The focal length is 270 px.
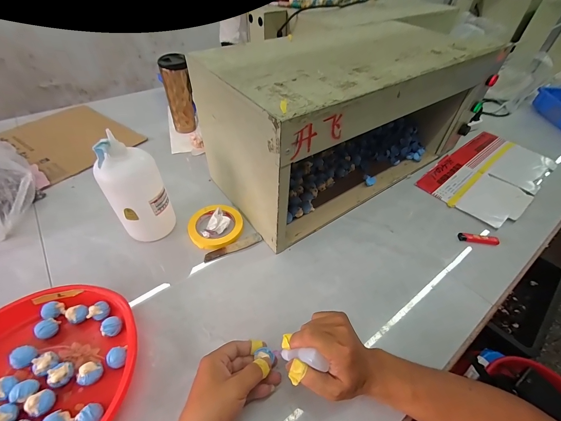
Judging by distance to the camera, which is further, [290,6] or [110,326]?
[290,6]

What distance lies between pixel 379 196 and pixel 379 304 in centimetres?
27.8

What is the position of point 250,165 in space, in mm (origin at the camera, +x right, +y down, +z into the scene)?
(-49, -75, 456)

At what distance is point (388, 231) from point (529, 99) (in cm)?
87.3

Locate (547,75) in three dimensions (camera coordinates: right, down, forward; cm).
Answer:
(90.2, -45.3, 88.5)

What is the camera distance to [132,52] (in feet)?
5.97

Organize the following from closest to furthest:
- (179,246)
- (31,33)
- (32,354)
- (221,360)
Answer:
1. (221,360)
2. (32,354)
3. (179,246)
4. (31,33)

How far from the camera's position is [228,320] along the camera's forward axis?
437 millimetres

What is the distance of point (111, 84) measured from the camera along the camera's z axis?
1.84 metres

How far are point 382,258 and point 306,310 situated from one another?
0.20m

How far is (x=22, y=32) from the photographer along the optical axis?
4.813ft

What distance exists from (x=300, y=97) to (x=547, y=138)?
101.6 centimetres

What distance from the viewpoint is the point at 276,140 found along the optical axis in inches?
13.97

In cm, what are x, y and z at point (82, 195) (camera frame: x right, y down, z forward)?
(-45.9, -3.5, 63.8)

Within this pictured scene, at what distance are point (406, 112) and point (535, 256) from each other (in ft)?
1.32

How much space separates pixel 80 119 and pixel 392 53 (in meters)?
0.88

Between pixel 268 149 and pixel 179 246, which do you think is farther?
pixel 179 246

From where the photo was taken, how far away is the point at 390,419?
0.35m

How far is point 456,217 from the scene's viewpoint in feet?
1.96

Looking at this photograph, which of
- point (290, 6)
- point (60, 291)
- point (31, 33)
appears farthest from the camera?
point (31, 33)

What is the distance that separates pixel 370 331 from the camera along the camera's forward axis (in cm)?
42.6

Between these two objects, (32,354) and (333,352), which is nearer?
(333,352)

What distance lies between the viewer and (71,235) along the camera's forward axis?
1.832 ft
